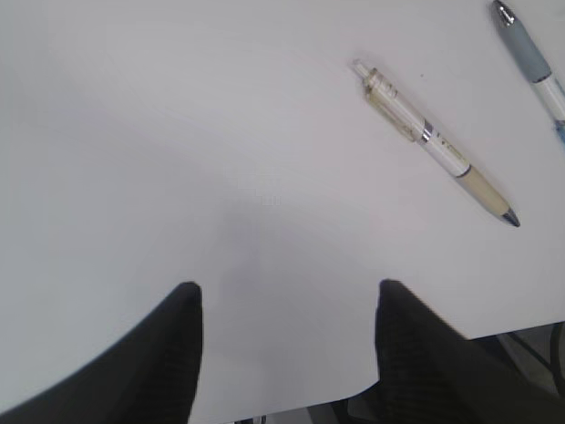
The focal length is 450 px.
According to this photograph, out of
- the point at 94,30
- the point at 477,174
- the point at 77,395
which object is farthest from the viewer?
the point at 477,174

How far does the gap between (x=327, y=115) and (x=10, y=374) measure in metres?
0.239

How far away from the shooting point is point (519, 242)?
0.305 metres

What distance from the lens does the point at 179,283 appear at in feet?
0.888

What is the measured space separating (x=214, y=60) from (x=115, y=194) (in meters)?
0.094

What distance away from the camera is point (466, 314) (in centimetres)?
30.8

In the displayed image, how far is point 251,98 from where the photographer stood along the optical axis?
0.842 feet

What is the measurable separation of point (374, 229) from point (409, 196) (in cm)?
3.0

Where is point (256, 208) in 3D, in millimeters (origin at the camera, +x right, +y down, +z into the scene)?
(-16, -2, 270)

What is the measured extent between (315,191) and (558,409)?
213mm

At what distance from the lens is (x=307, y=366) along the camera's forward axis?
0.972 feet

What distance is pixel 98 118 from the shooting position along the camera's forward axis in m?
0.245

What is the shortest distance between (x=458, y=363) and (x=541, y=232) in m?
0.268

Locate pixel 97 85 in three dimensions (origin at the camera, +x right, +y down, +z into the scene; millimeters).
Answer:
(-100, -69, 242)

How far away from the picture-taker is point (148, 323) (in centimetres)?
9.6

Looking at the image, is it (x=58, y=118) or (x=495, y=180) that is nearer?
(x=58, y=118)

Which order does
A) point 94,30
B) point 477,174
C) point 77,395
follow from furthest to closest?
point 477,174 > point 94,30 > point 77,395

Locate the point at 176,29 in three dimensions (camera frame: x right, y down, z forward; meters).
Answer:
(-0.058, -0.100, 0.243)

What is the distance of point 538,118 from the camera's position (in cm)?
28.9

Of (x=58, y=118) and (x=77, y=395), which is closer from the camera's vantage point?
(x=77, y=395)

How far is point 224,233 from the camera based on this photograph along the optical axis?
27.0 centimetres

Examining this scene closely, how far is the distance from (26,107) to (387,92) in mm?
199

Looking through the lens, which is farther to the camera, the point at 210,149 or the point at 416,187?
the point at 416,187
